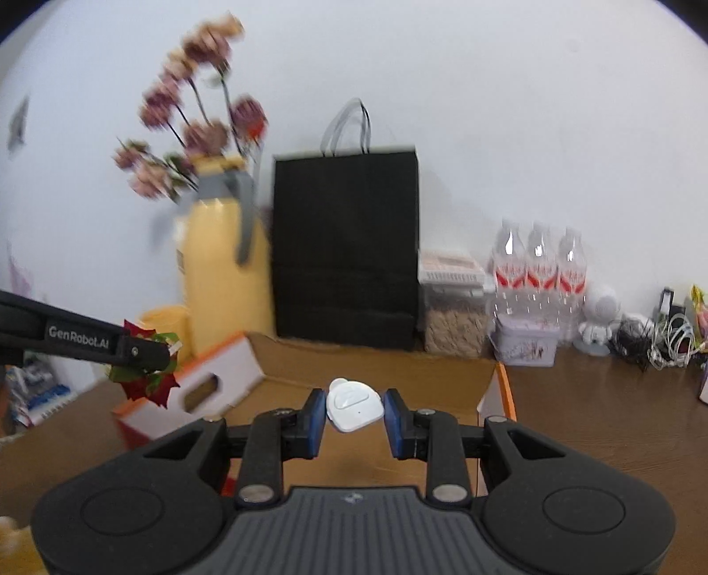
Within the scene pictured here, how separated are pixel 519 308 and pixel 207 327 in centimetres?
51.8

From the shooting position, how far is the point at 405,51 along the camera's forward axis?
0.478 metres

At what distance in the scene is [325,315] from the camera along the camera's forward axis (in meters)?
0.565

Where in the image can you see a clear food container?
[456, 310]

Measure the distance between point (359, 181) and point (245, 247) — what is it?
0.209 metres

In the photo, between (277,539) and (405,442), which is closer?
(277,539)

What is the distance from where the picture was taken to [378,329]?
1.781ft

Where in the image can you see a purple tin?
(527,345)

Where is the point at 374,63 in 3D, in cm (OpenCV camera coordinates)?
(3.9, -50.2, 50.2)

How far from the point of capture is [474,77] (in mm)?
466

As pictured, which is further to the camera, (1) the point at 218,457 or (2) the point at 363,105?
(2) the point at 363,105

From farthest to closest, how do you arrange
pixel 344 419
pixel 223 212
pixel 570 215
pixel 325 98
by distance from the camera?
pixel 325 98, pixel 570 215, pixel 223 212, pixel 344 419

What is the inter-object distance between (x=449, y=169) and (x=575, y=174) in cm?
25.4

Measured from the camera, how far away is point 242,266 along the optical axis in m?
0.434

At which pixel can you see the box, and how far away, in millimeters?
(376, 363), 384 millimeters

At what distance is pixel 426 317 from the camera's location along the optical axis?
0.523 m

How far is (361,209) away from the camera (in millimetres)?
500

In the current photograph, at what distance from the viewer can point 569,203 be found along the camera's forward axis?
49.7 centimetres

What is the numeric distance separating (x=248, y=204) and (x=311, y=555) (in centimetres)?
41.1

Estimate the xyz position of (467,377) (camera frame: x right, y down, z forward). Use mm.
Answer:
(127, 66, 354)
